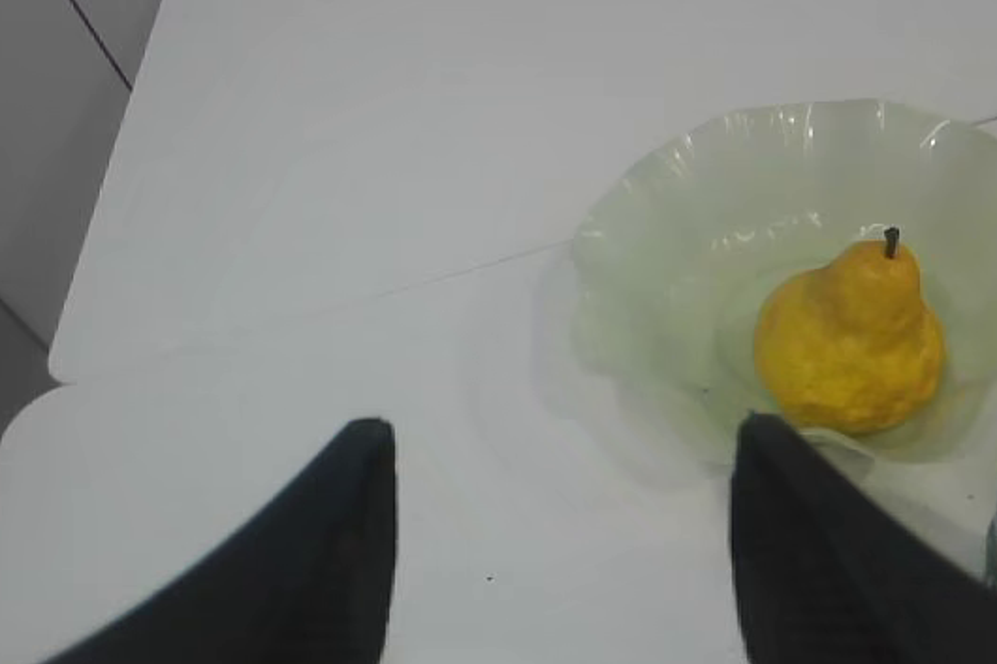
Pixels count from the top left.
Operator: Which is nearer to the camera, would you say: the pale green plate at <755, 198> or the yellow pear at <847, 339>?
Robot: The yellow pear
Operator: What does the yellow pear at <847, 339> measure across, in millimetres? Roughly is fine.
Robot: 69 mm
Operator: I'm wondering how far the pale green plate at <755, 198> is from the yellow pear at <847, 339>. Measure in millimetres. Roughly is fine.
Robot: 141 mm
